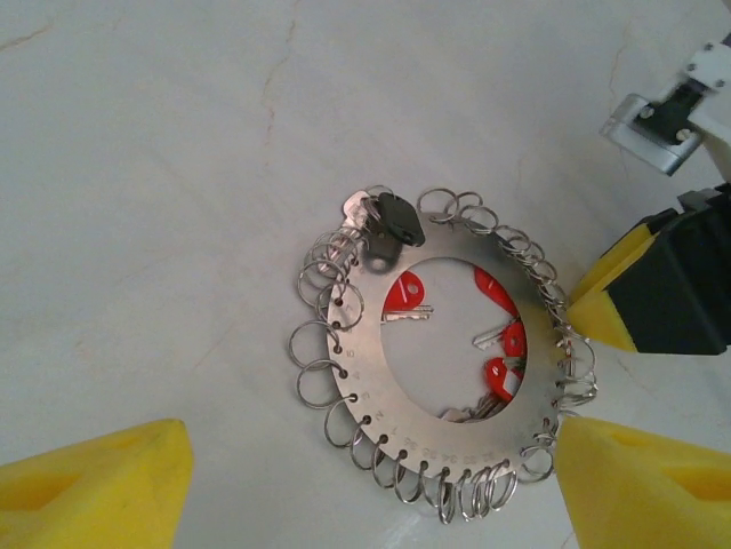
Exercise: find the lateral displacement from the fingertips to the dark key at pixel (399, 219).
0.015m to the right.

From the camera, how far is the dark key at pixel (399, 219)?
Approximately 0.235m.

